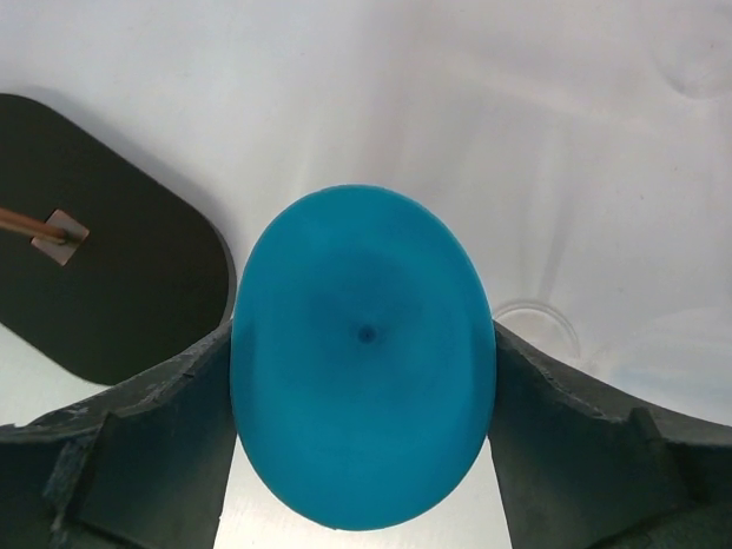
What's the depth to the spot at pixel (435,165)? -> around 30.7 centimeters
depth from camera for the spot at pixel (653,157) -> around 31.4 centimeters
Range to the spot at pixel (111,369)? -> around 26.7 centimeters
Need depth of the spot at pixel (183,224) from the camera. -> around 27.7 centimeters
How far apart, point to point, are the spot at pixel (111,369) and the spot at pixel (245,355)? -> around 19.0 centimeters
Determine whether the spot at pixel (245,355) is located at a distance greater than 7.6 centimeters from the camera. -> yes
